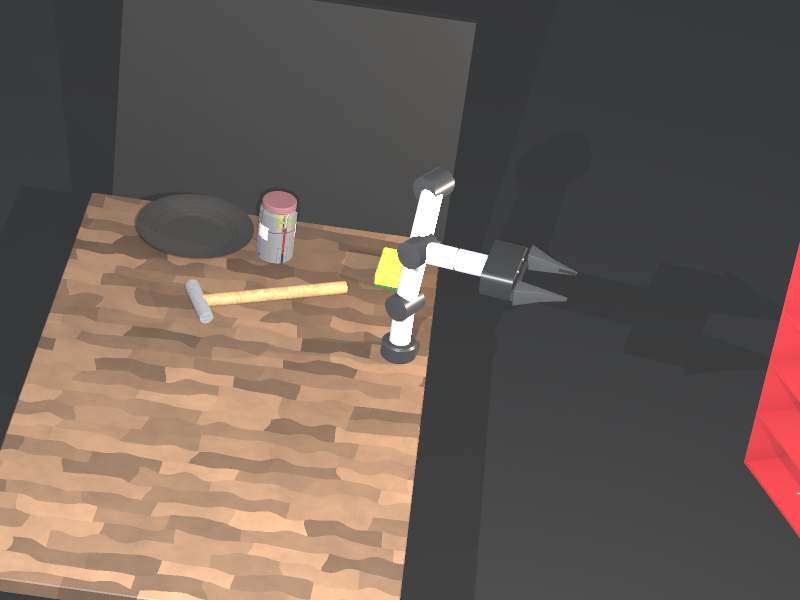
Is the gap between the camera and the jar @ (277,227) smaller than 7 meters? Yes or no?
yes

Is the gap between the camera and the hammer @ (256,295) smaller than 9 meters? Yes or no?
yes

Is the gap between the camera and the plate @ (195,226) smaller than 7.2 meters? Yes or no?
yes

